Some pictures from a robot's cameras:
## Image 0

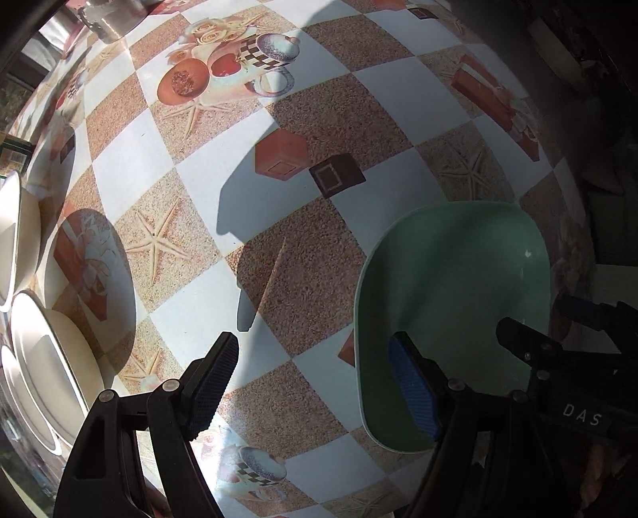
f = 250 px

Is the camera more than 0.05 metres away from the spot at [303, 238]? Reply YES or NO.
YES

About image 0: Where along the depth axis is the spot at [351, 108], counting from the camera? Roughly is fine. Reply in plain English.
That's 0.09 metres.

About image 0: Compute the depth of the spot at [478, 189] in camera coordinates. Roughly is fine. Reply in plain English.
0.10 metres or so.

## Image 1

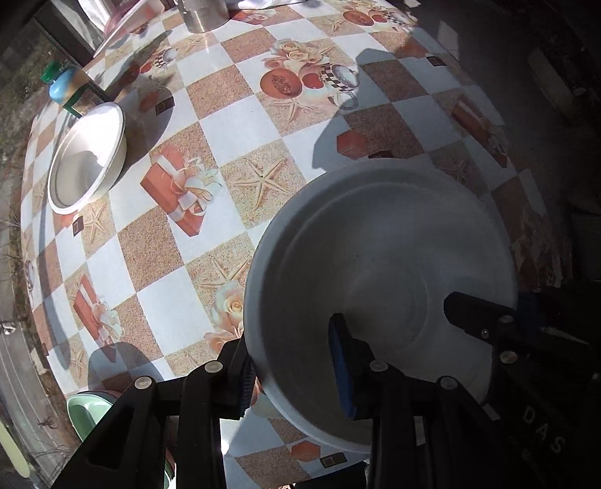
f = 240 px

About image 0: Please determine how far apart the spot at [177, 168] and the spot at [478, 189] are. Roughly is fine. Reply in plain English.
They're about 0.14 metres apart.

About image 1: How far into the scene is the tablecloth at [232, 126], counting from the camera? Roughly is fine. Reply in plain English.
The tablecloth at [232, 126] sits about 0.22 metres away.

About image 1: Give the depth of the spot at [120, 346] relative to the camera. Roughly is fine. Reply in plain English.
Looks like 0.19 metres.

